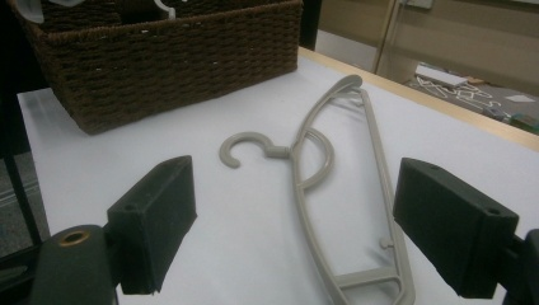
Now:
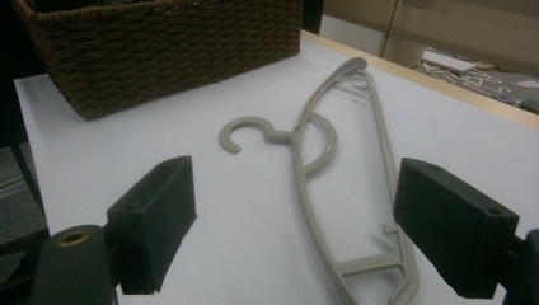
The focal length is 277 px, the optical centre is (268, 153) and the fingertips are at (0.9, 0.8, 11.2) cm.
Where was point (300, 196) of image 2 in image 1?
[299, 210]
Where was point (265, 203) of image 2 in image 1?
[265, 218]
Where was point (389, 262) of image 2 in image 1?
[386, 276]
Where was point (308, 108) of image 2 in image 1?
[305, 124]
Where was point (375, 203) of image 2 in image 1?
[372, 218]
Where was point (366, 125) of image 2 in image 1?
[362, 140]
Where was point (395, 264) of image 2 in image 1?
[392, 278]
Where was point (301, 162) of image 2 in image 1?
[300, 177]
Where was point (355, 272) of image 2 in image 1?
[353, 286]
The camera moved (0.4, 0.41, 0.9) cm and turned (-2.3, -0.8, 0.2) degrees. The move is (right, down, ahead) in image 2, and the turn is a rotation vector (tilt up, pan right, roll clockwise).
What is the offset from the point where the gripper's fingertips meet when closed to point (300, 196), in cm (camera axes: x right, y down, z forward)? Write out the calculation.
Match in image 1: (299, 210)
Lens distortion: small
Without the rotation = (299, 210) rotated by (2.3, 0.8, -0.2) degrees = (303, 198)
Disparity in x = 303 − 300 = 3 px, too small to triangulate
Depth by eye ≈ 25.0 cm
Right of the camera = (x − centre x) × depth / focal length = (300 − 268) × 25.0 / 277 = 2.9 cm
Down from the camera = (y − centre y) × depth / focal length = (196 − 153) × 25.0 / 277 = 3.9 cm
From the fingertips = (right, down, depth) − fingertips = (2.9, 3.9, 25.0) − (0.9, 0.8, 11.2) = (2.0, 3.1, 13.8) cm
Between the fingers? no
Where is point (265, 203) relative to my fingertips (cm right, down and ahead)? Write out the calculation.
Match in image 1: (265, 218)
Lens distortion: small
Without the rotation = (265, 218) rotated by (2.3, 0.8, -0.2) degrees = (269, 206)
Disparity in x = 269 − 265 = 4 px, too small to triangulate
Depth by eye ≈ 25.2 cm
Right of the camera = (x − centre x) × depth / focal length = (265 − 268) × 25.2 / 277 = -0.3 cm
Down from the camera = (y − centre y) × depth / focal length = (203 − 153) × 25.2 / 277 = 4.5 cm
From the fingertips = (right, down, depth) − fingertips = (-0.3, 4.5, 25.2) − (0.9, 0.8, 11.2) = (-1.2, 3.7, 14.0) cm
Between the fingers? no
